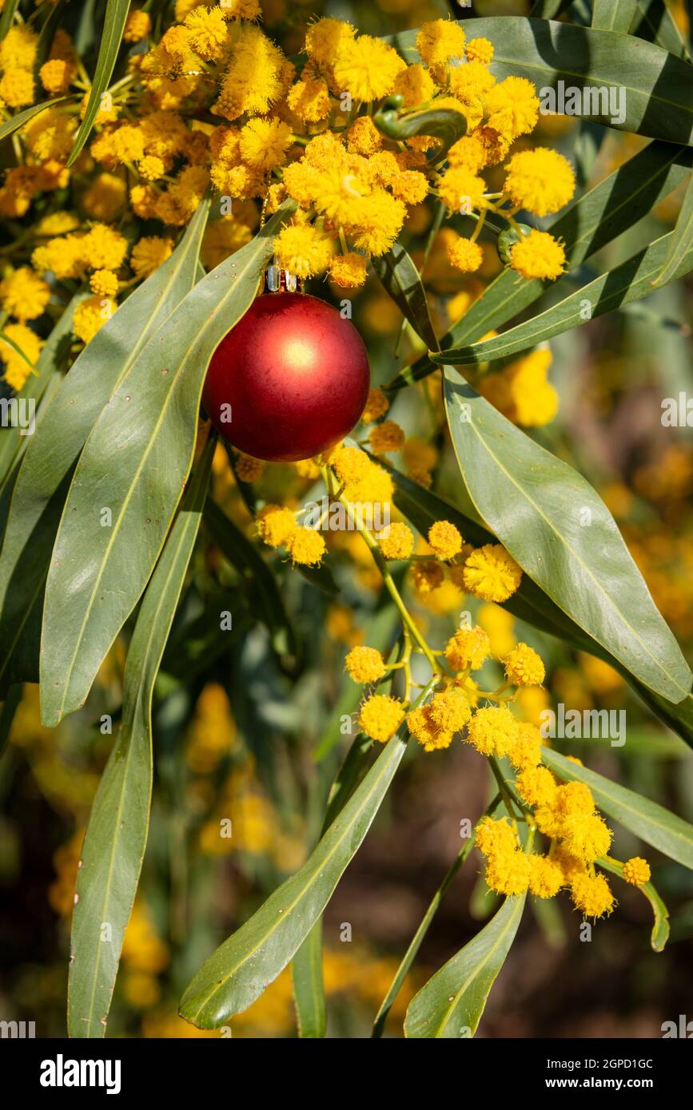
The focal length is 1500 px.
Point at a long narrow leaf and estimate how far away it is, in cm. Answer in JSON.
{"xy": [125, 787], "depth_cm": 27.8}
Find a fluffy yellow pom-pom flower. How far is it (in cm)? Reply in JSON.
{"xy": [367, 68], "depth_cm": 24.9}
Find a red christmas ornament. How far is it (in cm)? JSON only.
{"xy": [288, 378], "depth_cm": 25.6}
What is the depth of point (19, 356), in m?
0.299
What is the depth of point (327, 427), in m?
0.261
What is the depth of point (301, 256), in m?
0.250
